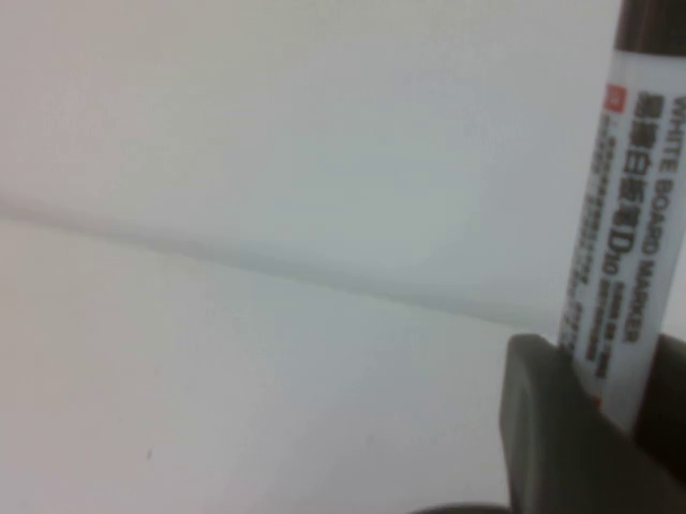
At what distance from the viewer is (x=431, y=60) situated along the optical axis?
42.0cm

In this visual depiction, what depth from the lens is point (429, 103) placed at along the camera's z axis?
17.15 inches

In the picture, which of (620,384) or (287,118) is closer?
(620,384)

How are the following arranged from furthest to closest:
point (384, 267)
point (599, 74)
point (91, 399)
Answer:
1. point (384, 267)
2. point (91, 399)
3. point (599, 74)

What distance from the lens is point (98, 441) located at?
41.4 cm

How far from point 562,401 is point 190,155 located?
19.26 inches

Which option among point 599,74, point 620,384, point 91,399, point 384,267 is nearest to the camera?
point 620,384

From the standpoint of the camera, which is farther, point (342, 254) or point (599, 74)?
point (342, 254)

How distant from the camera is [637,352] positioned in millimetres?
103

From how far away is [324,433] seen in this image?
1.333 ft

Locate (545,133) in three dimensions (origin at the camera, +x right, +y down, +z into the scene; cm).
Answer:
(13.4, -8.4, 41.6)

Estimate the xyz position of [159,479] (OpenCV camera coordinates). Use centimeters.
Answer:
(-10.2, 12.5, 37.9)

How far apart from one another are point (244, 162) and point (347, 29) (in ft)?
0.47

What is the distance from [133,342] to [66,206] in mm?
192

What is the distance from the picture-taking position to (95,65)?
529 millimetres

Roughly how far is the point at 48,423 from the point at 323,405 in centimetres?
18.3

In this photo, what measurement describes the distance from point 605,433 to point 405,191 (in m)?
0.41

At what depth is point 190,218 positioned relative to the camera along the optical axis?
581 mm

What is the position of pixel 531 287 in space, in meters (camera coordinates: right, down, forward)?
(0.145, 0.017, 0.480)

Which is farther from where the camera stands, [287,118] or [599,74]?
[287,118]

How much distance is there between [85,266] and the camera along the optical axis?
0.66 meters

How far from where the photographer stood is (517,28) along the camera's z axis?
0.39 m

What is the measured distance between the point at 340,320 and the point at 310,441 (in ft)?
0.48
